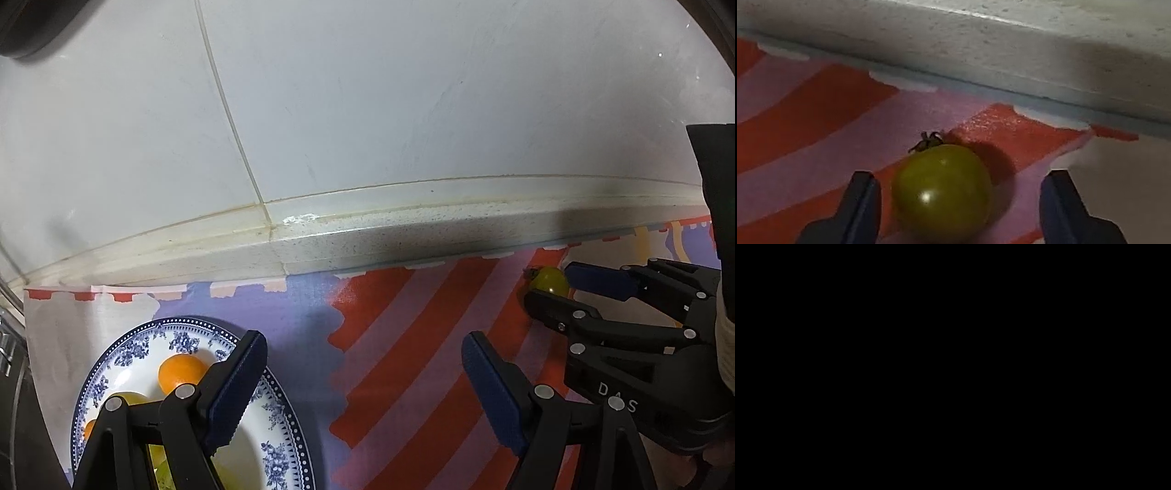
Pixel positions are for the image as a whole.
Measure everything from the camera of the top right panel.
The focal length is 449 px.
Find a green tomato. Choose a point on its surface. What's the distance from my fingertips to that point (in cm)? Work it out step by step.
Where the fingertips would meet: pixel (962, 186), depth: about 12.9 cm
Green tomato: pixel (945, 191), depth: about 11.5 cm
Forward = object depth - fingertip depth = 11.5 - 12.9 = -1.4 cm
Right of the fingertips: about -0.5 cm
Down from the fingertips: about -0.3 cm
Total distance = sqrt(forward^2 + right^2 + down^2) = sqrt((-1.4)^2 + (-0.5)^2 + (-0.3)^2) = 1.5 cm
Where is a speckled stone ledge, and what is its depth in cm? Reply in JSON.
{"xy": [954, 6], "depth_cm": 13.0}
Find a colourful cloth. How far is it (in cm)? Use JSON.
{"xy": [823, 114], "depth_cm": 15.1}
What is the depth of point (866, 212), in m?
0.105
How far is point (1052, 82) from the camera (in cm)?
13.5
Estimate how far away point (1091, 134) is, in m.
0.134
